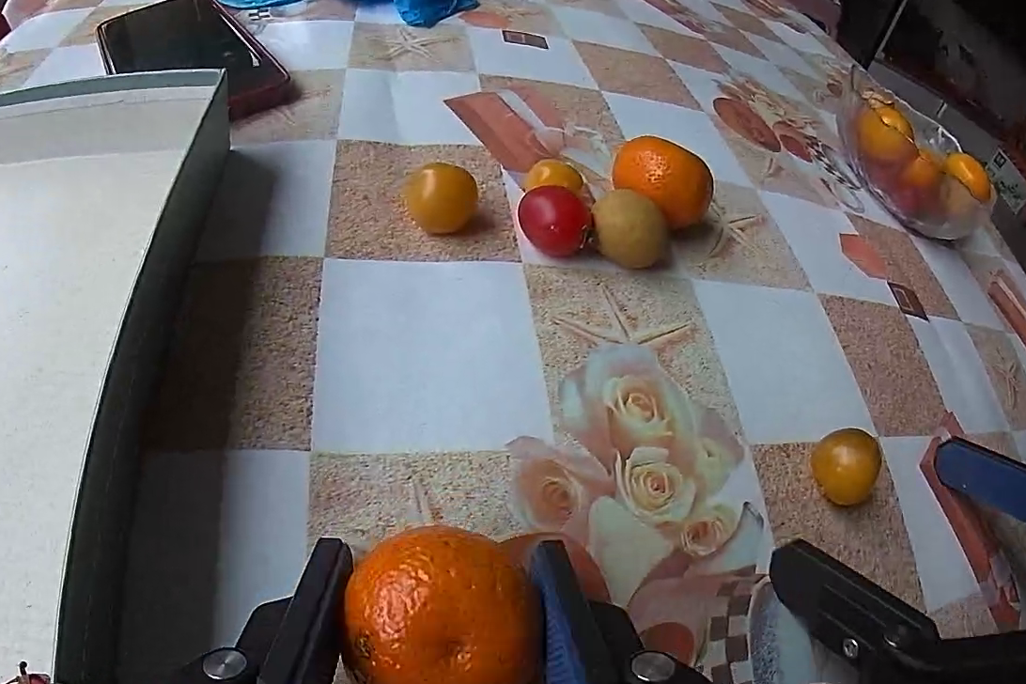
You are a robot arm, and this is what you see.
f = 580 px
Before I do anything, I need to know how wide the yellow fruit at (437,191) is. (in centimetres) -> 2.3
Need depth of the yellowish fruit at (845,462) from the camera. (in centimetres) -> 13.9
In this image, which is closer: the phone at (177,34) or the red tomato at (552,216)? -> red tomato
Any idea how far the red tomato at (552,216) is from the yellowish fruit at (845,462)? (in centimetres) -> 11.7
